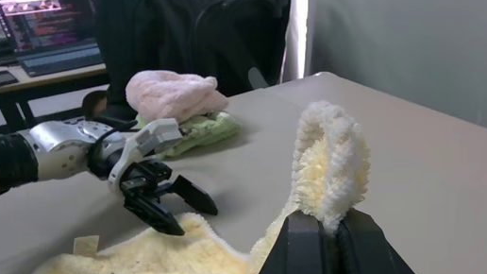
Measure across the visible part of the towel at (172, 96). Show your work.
Actual size: about 16.6 cm
Edge pixels: (126, 95), (226, 98)
Size in the image = sqrt((226 - 126)^2 + (98 - 95)^2) = 100 px
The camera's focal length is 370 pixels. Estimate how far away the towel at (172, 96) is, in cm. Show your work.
Depth = focal length * actual size / size in the image = 370 * 16.6 / 100 = 61.4 cm
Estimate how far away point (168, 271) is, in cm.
38.1
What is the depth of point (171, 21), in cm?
91.2
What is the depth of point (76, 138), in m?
0.417
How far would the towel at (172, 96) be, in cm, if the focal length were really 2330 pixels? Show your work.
Depth = focal length * actual size / size in the image = 2330 * 16.6 / 100 = 386.8 cm
